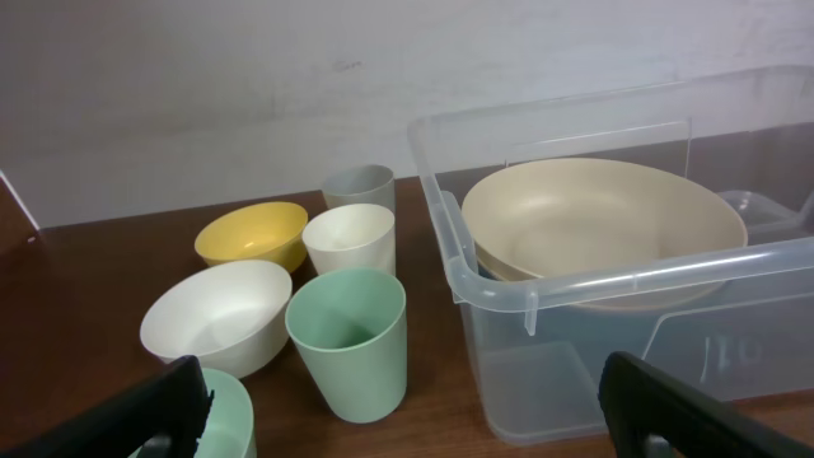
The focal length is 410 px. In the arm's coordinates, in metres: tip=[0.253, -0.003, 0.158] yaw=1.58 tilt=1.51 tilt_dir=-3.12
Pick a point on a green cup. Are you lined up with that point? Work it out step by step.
Green cup: pixel (346, 313)
Spot straight below the gripper: below the image
Offset right in the image ≈ -0.058 m
Offset up in the image ≈ 0.160 m
Image right, in the arm's axes = (cos(yaw), sin(yaw)) = (cos(1.58), sin(1.58)) = (-0.009, 1.000)
Image up, in the arm's axes = (-sin(yaw), cos(yaw)) = (-1.000, -0.009)
Move = offset right × image right + offset up × image up = -0.058 × (-0.009, 1.000) + 0.160 × (-1.000, -0.009) = (-0.159, -0.059) m
New position = tip + move = (0.253, -0.003) + (-0.159, -0.059) = (0.094, -0.062) m
Length of the move = √((-0.159)² + (-0.059)²) = 0.170 m
Lined up (within 0.02 m)? 0.170 ≥ 0.02, so no
